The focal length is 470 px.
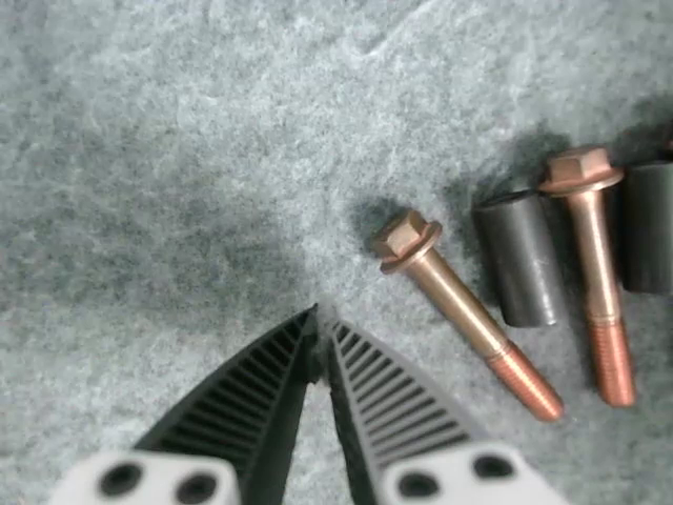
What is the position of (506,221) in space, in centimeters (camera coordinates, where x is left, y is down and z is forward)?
(-4.4, -0.8, 12.3)

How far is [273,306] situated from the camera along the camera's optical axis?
0.144 m

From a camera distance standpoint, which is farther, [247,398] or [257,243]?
[257,243]

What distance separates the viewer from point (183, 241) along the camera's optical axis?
143mm

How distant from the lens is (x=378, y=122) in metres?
0.134

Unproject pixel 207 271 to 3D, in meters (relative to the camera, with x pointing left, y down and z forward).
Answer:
(0.039, 0.006, 0.144)

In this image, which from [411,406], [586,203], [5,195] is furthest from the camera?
[5,195]

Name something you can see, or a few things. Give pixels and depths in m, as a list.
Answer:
- grey mat (159,159): 0.139 m
- short black sleeve (518,258): 0.124 m

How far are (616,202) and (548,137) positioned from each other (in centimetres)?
2.5

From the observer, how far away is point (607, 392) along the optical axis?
0.137 metres

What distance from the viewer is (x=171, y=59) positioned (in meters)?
0.135

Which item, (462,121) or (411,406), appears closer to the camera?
(411,406)

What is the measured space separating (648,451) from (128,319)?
16.4 centimetres

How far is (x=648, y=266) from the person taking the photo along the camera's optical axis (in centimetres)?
12.3

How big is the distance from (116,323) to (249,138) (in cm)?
7.1

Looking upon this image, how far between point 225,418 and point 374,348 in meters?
0.035

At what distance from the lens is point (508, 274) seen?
126 millimetres

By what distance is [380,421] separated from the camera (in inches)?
3.37
